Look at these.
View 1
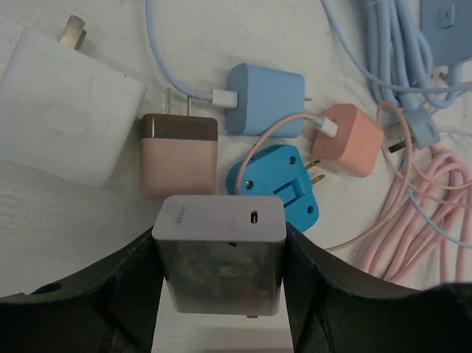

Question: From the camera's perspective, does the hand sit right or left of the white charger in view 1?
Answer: right

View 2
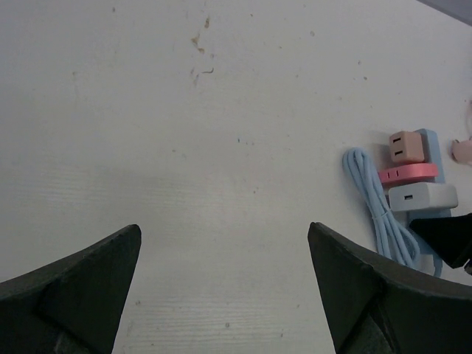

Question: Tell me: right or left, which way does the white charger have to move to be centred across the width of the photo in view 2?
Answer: left

